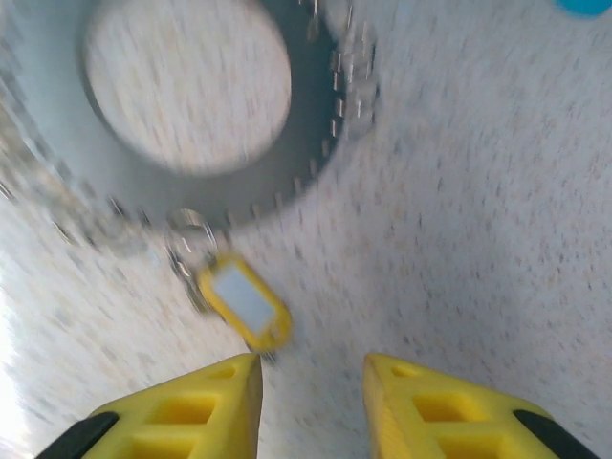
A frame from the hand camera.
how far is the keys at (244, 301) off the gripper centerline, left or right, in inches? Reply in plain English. The side-to-side move that centers the gripper on the keys at (244, 301) is 1.2 in left.
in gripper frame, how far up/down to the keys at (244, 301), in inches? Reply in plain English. For the arm to point straight at the keys at (244, 301), its up/down shift in the end effector's frame is 1.1 in down.
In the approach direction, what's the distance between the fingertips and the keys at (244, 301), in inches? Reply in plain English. To be level with the keys at (244, 301), the gripper must still advance 2.6 in.
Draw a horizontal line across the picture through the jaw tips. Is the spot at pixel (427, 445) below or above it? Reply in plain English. In the picture, the spot at pixel (427, 445) is below the jaw tips.
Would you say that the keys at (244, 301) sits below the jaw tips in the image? No.
